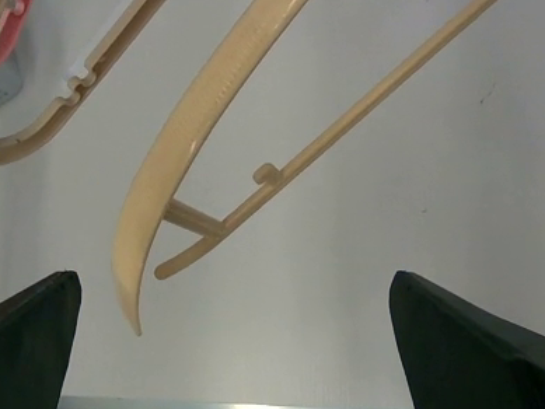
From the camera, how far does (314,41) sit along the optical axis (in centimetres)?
62.6

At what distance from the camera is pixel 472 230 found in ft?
1.724

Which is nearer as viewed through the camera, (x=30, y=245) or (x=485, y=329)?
(x=485, y=329)

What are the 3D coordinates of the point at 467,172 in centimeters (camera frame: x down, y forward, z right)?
(-3.0, 53.9, 18.7)

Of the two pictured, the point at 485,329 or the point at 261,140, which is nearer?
the point at 485,329

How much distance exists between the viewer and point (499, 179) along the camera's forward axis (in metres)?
0.529

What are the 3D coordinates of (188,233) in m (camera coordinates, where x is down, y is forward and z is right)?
(0.033, 0.618, -0.096)

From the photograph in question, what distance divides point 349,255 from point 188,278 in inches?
7.09

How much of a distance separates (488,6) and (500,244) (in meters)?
0.241

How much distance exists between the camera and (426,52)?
57.1cm

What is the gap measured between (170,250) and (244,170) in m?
0.124

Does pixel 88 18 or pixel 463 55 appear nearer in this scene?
pixel 463 55

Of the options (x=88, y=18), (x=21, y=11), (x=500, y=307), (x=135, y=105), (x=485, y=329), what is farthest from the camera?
(x=88, y=18)

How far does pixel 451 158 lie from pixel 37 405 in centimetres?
49.6

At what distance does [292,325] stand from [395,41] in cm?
31.9

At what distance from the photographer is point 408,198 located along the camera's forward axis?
55.1cm

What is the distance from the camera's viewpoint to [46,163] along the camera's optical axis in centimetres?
70.8

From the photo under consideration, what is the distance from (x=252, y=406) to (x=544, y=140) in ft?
1.247

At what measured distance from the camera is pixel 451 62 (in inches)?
22.44

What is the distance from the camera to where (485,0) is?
0.564 meters

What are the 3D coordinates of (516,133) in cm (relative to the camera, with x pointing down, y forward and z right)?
(-6.7, 53.4, 23.1)

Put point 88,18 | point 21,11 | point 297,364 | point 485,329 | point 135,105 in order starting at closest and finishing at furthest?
point 485,329
point 21,11
point 297,364
point 135,105
point 88,18

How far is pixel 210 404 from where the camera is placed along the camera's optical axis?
1.849 ft
